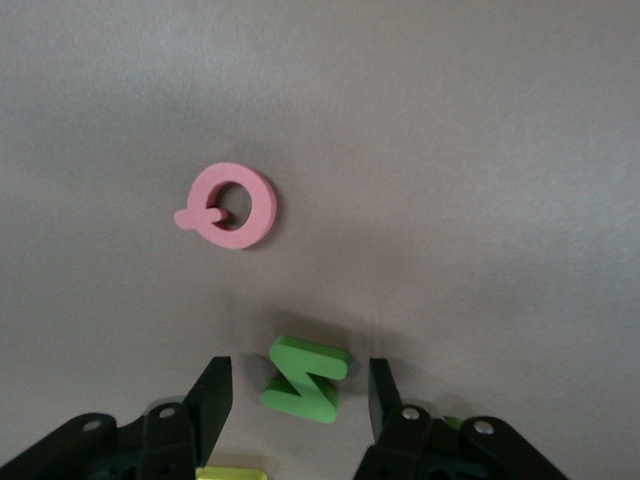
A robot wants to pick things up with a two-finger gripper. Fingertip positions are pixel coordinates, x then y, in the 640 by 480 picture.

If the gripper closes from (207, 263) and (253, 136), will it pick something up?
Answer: Yes

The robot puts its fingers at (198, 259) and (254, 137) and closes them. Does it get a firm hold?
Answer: Yes

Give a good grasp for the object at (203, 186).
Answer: [[212, 134], [251, 271]]

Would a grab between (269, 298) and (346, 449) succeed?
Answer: Yes

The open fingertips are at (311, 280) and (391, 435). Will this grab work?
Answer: No

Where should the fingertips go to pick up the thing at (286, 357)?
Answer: [[282, 444], [328, 301]]

